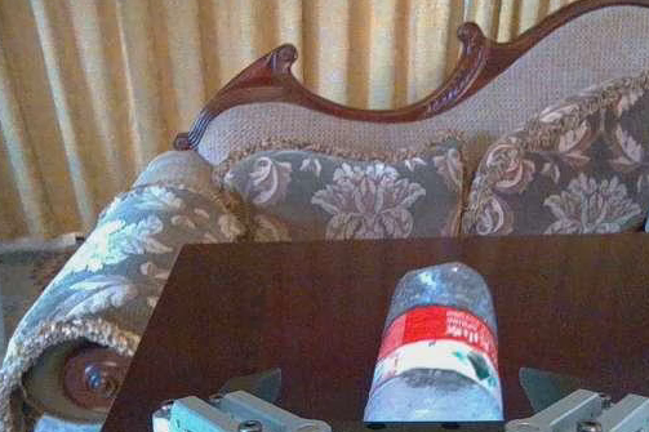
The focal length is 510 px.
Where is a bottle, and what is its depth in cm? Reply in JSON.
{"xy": [435, 370], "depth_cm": 23.5}
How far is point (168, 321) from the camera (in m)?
0.355
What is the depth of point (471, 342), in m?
0.252
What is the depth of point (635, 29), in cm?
157.4
